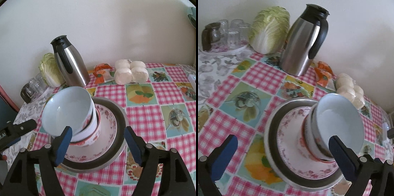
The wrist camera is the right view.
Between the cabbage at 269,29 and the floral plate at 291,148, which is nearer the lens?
The floral plate
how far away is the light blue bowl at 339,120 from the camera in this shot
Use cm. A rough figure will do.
About 19 centimetres
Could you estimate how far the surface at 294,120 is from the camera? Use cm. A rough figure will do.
About 26 centimetres
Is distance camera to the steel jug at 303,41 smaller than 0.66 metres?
Yep
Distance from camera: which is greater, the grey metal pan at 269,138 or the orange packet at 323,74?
The orange packet
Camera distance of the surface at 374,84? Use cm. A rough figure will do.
About 55 centimetres
